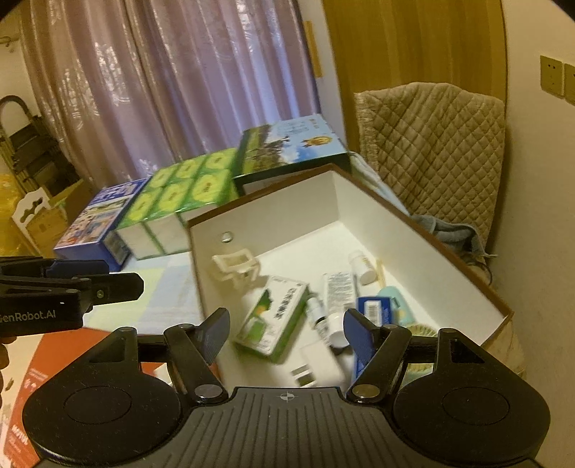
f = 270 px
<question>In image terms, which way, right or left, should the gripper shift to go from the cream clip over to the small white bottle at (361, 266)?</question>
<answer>Right</answer>
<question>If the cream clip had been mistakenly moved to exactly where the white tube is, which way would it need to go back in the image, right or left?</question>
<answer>Left</answer>
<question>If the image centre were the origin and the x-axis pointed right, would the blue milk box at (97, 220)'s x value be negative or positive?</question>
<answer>Negative</answer>
